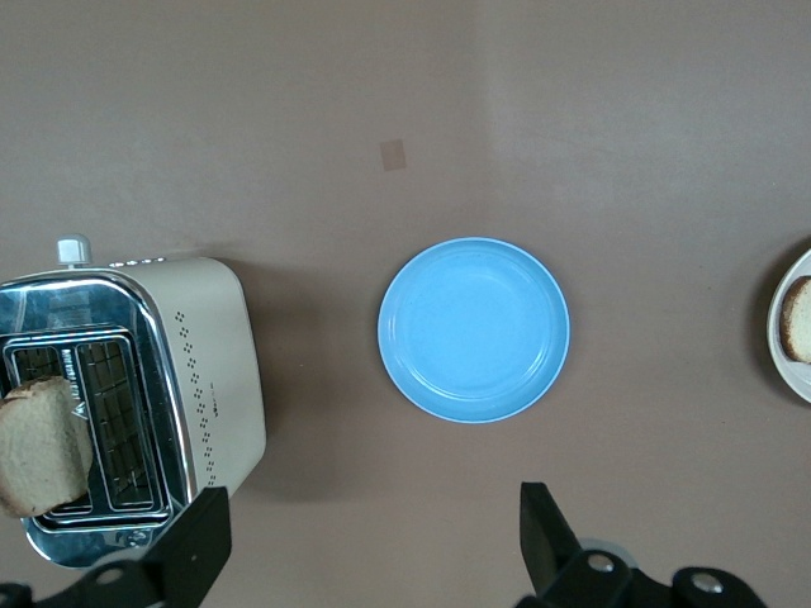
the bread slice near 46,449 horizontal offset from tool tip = 272 millimetres left
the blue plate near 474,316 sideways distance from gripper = 79 millimetres right
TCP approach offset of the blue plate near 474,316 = 364 millimetres
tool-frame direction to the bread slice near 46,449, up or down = down
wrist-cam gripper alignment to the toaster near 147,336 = 188 millimetres left; 24 millimetres up
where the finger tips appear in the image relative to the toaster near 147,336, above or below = below
